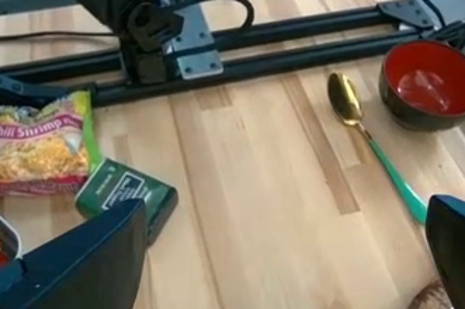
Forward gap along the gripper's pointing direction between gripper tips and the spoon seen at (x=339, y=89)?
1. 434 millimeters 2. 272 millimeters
1
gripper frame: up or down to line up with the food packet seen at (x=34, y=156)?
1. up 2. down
2
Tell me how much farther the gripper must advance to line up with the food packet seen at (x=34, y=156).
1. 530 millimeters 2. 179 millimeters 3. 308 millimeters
3
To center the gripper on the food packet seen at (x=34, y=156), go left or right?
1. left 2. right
1
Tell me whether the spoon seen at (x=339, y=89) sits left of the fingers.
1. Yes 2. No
2
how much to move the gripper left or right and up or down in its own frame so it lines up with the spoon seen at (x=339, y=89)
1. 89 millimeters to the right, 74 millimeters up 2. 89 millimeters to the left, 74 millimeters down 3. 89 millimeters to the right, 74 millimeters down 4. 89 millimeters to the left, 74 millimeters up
3
